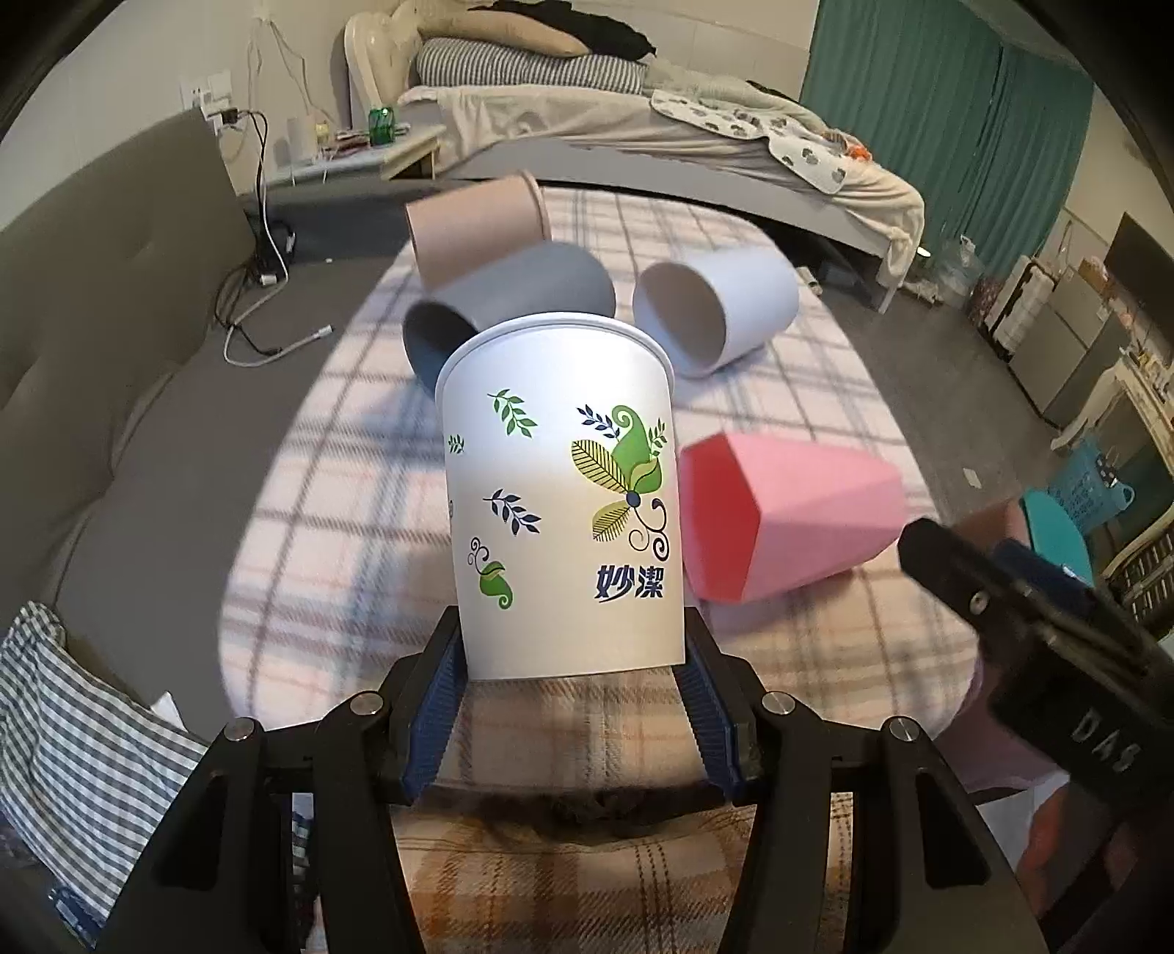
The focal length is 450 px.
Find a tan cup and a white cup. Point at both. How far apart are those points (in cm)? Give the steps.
Tan cup: at (462, 230), depth ≈ 24.5 cm
White cup: at (556, 409), depth ≈ 9.4 cm
Difference across the image ≈ 16.8 cm
Depth difference = 24.5 − 9.4 = 15.1 cm
Total distance = √(difference across the image² + depth difference²) = √(16.8² + 15.1²) = 22.6 cm
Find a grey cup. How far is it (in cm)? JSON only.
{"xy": [548, 276], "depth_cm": 20.4}
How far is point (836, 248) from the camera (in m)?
1.591
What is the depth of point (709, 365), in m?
0.244
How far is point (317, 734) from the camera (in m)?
0.064
